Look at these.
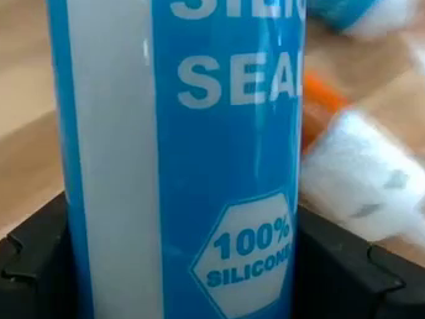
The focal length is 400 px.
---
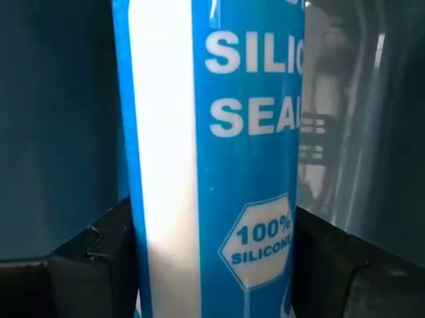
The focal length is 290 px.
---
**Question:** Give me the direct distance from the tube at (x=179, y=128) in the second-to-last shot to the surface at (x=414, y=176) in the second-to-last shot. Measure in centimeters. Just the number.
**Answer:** 17.7

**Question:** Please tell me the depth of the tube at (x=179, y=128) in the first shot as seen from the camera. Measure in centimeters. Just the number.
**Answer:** 6.0

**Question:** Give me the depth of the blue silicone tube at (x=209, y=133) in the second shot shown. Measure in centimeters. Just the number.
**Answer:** 6.1

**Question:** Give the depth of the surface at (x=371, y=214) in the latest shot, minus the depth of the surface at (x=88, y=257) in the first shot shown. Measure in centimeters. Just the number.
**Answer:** 11.7

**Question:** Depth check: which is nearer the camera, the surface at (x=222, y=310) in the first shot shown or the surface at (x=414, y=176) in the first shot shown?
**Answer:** surface at (x=222, y=310) in the first shot shown

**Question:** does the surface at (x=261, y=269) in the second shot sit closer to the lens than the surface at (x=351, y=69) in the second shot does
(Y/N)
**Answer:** Y

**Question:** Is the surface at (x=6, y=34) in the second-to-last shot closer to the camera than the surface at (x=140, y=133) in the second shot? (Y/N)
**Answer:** N

